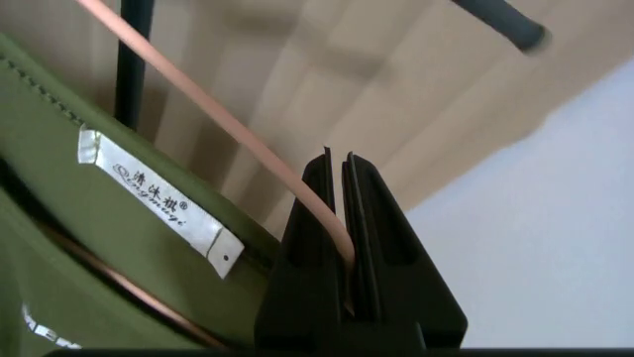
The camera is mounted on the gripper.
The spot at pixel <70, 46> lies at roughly 46.9 centimeters from the camera.
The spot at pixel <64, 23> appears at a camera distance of 43.9 centimeters.
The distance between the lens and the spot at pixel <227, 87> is 61.1 centimeters.
